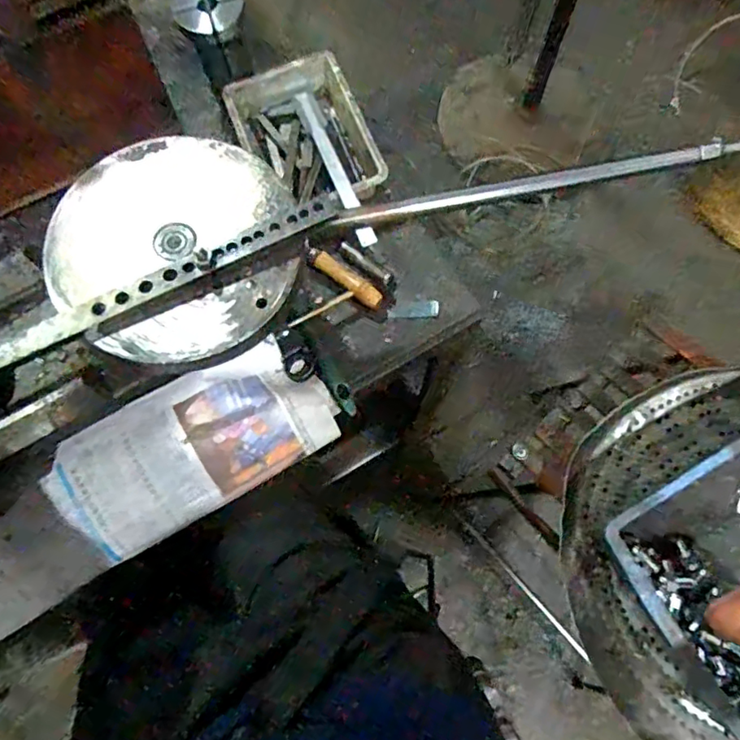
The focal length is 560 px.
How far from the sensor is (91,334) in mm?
392

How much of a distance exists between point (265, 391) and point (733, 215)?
4.448ft

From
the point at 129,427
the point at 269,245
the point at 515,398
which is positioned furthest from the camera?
the point at 515,398

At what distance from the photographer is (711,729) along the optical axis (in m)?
0.496

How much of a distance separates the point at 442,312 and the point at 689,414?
269 millimetres

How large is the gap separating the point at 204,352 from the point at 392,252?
25.1 centimetres

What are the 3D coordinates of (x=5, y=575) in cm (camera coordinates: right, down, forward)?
(-29.6, 16.7, 45.9)

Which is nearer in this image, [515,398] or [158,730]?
[158,730]

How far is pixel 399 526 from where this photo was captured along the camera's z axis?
59.4cm

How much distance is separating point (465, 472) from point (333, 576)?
0.579 feet

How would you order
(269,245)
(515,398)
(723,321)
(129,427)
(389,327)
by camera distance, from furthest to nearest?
(723,321) → (515,398) → (389,327) → (129,427) → (269,245)

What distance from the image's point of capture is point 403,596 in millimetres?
577

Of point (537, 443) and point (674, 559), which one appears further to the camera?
point (537, 443)

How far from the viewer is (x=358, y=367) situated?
0.546 m

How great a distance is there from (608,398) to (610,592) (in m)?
0.192

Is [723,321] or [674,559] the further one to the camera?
[723,321]

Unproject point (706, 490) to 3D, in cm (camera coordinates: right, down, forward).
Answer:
(32.9, 11.8, 55.2)

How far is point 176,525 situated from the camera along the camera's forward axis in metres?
0.502

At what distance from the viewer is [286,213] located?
416mm

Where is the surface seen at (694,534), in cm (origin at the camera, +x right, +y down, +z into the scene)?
(31.3, 15.9, 54.5)

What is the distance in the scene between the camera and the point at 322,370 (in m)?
0.541

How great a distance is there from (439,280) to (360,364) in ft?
0.380

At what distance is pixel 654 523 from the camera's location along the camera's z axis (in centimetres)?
54.3
